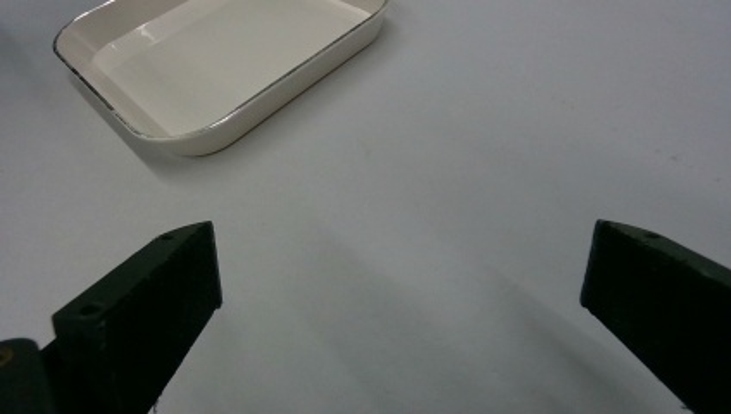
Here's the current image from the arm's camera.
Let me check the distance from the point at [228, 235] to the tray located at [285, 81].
About 7.1 cm.

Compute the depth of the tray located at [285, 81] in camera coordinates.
About 16.4 cm.

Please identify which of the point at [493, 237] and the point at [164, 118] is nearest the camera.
The point at [493, 237].

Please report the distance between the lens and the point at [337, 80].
About 18.9 cm.

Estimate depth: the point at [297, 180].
About 15.5 cm.

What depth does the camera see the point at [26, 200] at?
About 16.5 cm.

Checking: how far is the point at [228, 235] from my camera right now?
About 14.3 cm.

